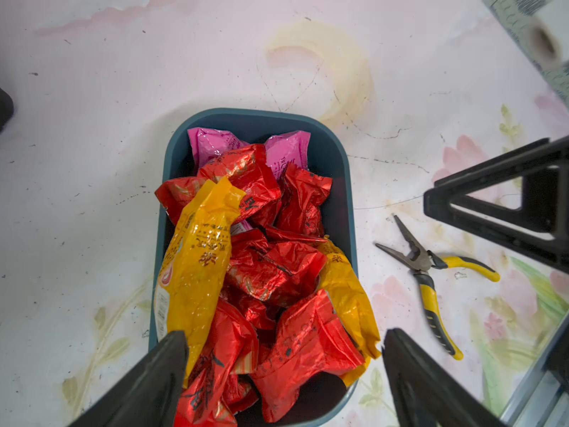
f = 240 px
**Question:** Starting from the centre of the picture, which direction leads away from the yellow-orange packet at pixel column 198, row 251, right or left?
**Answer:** right

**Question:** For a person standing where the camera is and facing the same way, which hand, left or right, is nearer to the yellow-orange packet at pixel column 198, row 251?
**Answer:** left

